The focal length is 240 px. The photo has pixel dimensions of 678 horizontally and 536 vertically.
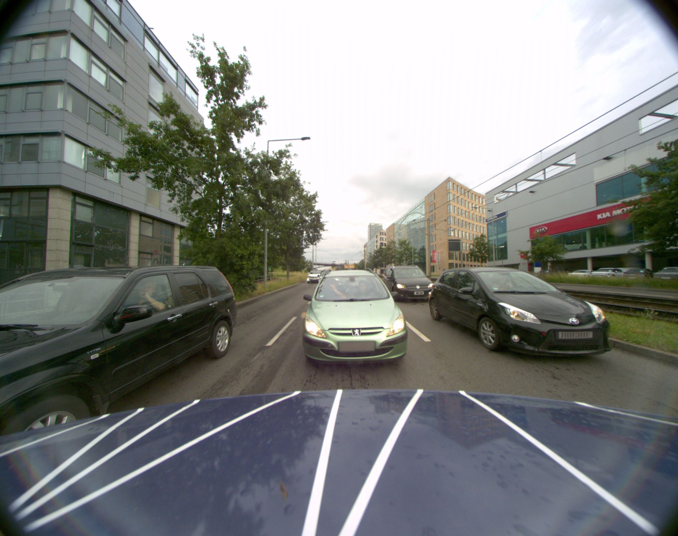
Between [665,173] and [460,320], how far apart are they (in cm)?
2654

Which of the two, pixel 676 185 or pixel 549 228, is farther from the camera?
pixel 549 228

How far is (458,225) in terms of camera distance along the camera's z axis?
234 feet

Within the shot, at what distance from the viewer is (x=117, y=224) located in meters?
19.1

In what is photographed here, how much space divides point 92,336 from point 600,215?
4715 cm

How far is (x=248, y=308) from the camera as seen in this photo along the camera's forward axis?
10513mm

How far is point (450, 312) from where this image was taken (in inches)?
229

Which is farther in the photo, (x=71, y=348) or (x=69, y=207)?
(x=69, y=207)

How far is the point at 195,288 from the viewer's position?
388cm

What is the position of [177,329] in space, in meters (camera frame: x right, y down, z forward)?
(-2.16, 0.78, 3.16)

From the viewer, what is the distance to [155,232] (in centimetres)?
2276

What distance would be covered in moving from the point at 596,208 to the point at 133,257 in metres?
53.6

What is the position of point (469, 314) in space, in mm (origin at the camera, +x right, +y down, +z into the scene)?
(2619, 894, 4838)

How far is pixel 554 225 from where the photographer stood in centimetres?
3758

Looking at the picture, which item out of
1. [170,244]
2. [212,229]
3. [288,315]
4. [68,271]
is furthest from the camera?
[170,244]

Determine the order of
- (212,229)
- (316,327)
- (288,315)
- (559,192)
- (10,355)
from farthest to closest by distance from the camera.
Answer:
(559,192), (212,229), (288,315), (316,327), (10,355)

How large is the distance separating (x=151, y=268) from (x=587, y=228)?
53.2 m

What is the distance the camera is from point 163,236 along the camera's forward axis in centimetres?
2370

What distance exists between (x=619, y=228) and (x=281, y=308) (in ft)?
89.3

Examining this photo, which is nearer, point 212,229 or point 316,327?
point 316,327

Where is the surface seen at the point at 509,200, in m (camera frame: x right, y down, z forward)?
(33.78, -14.01, 47.55)

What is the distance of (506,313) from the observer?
397 cm

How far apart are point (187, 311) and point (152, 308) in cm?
51
